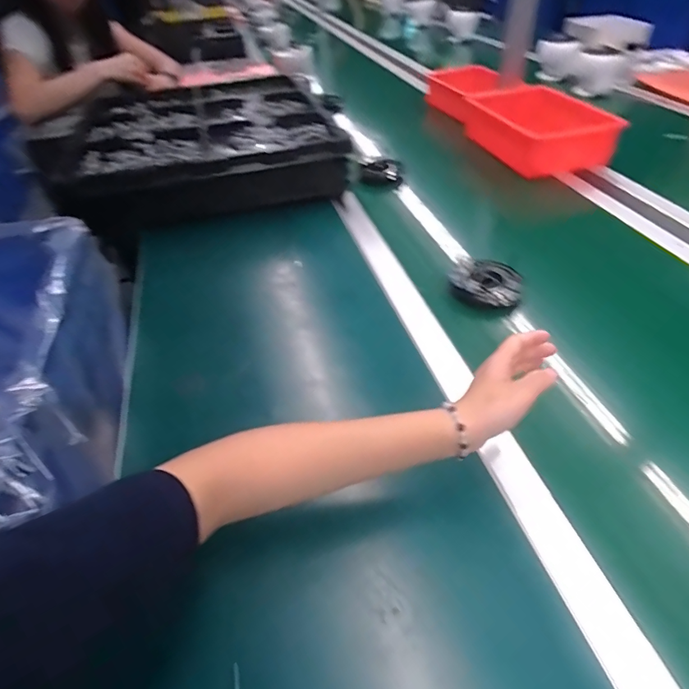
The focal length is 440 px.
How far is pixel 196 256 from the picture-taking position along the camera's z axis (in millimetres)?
738

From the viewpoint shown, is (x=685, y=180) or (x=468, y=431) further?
(x=685, y=180)

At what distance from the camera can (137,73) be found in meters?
1.21

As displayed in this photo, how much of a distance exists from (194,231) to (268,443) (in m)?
0.55

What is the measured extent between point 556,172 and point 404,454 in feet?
2.55

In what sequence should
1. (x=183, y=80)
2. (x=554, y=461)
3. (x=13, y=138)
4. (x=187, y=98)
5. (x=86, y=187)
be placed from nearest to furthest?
(x=554, y=461)
(x=86, y=187)
(x=187, y=98)
(x=183, y=80)
(x=13, y=138)

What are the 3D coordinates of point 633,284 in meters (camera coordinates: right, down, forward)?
(0.625, -0.129, 0.945)

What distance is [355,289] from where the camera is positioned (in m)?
0.65

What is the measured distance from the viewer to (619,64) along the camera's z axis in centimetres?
117.6

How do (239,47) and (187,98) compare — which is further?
(239,47)

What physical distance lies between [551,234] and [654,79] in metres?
0.71

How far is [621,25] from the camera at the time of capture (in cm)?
138.6

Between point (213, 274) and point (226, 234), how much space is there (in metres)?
0.09

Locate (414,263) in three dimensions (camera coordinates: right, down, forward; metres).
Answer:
(0.145, -0.165, 0.900)

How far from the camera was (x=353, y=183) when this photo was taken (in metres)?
0.87

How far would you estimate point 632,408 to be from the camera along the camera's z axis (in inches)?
41.18

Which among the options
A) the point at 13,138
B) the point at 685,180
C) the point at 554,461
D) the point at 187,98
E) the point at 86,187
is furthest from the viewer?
the point at 13,138

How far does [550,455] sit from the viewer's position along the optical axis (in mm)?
500

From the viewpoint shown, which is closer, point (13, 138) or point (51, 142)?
point (51, 142)

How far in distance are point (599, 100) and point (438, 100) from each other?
0.48 metres

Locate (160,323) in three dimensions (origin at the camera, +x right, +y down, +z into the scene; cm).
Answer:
(-25.9, -3.0, 62.5)

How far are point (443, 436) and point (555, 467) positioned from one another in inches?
8.93

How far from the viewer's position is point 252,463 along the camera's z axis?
0.33 metres
